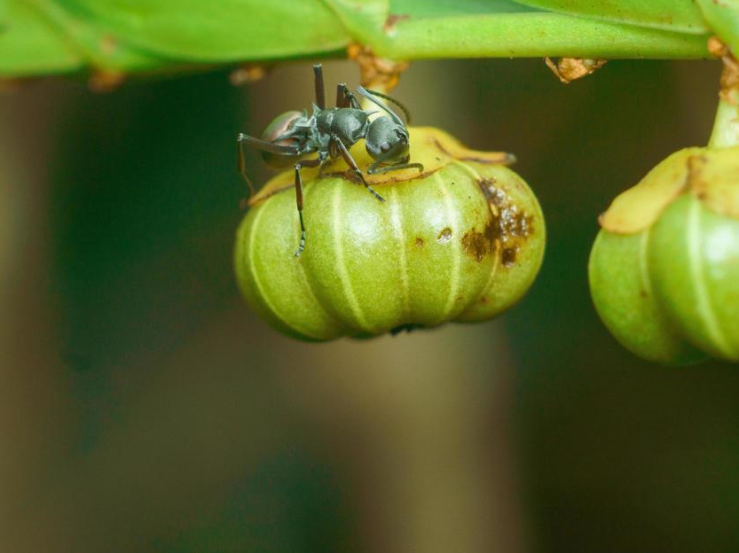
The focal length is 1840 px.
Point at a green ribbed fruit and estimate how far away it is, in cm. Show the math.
Location: (390, 245)
Edges: (237, 270), (542, 219)
Apparent size = sqrt((542 - 237)^2 + (270 - 219)^2) = 309 px
True size ≈ 1.0 cm
Distance = focal length * true size / apparent size = 1840 * 1.0 / 309 = 6.0 cm
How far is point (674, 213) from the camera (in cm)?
5.6
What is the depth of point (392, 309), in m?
0.060
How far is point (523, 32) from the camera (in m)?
0.059
